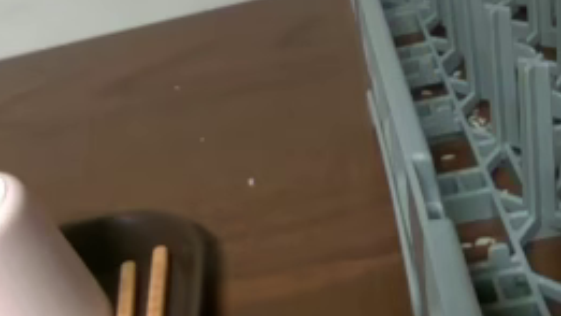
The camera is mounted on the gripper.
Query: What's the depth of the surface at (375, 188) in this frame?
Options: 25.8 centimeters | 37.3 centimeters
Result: 37.3 centimeters
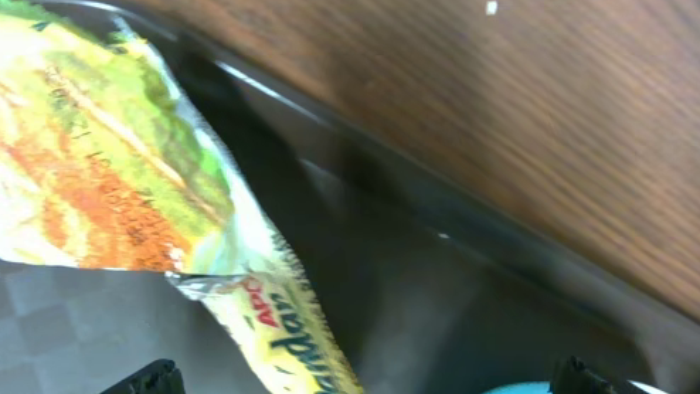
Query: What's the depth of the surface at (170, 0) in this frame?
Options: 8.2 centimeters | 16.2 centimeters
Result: 16.2 centimeters
